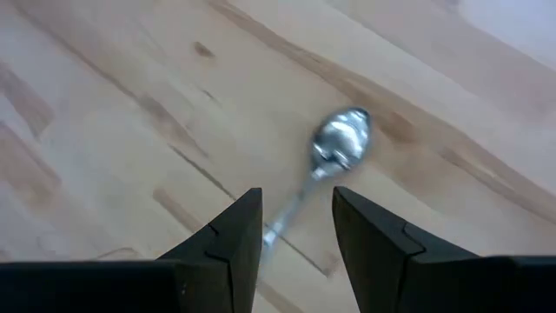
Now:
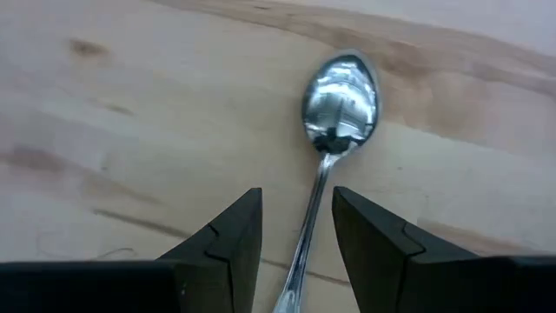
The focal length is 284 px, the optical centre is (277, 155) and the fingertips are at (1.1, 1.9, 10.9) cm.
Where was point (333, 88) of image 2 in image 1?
[342, 126]
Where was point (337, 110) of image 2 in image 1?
[338, 142]
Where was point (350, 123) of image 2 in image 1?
[343, 154]
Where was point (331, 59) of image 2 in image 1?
[347, 108]
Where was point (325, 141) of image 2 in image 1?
[322, 160]
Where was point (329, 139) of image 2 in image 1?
[323, 161]
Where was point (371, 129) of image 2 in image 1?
[356, 163]
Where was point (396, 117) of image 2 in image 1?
[375, 162]
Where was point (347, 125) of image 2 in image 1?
[341, 155]
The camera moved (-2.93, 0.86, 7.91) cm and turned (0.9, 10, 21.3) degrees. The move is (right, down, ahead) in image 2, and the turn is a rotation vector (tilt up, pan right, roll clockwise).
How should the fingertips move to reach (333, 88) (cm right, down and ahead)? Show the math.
In image 1: (342, 126)
Lens distortion: small
Corrected for the turn = (342, 126) rotated by (-0.9, -10, -21.3) degrees = (279, 119)
Disparity in x = 279 - 333 = -54 px
Pixels from centre = 279 - 277 = 2 px
Depth = (focal length * move right - pixels from centre * move ahead) / disparity = (284 * (-2.93) - 2 * 7.91) / (-54) = (-832.12 - 15.82) / (-54) = -847.94 / (-54) = 15.7 cm
Right of the camera = (x - centre x) * depth / focal length = (333 - 277) * 15.7 / 284 = 3.1 cm
Down from the camera = (y - centre y) * depth / focal length = (88 - 155) * 15.7 / 284 = -3.7 cm
From the fingertips = (right, down, depth) - fingertips = (3.1, -3.7, 15.7) - (1.1, 1.9, 10.9) = (2.0, -5.6, 4.8) cm
Is that point where the fingertips would close? no
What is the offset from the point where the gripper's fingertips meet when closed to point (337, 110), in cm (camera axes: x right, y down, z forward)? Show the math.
In image 1: (338, 142)
Lens distortion: small
Corrected for the turn = (338, 142) rotated by (-0.9, -10, -21.3) degrees = (281, 135)
Disparity in x = 281 - 337 = -56 px
Pixels from centre = 281 - 277 = 4 px
Depth = (focal length * move right - pixels from centre * move ahead) / disparity = (284 * (-2.93) - 4 * 7.91) / (-56) = (-832.12 - 31.64) / (-56) = -863.76 / (-56) = 15.4 cm
Right of the camera = (x - centre x) * depth / focal length = (337 - 277) * 15.4 / 284 = 3.3 cm
Down from the camera = (y - centre y) * depth / focal length = (110 - 155) * 15.4 / 284 = -2.4 cm
From the fingertips = (right, down, depth) - fingertips = (3.3, -2.4, 15.4) - (1.1, 1.9, 10.9) = (2.2, -4.3, 4.5) cm
Is that point where the fingertips would close? no
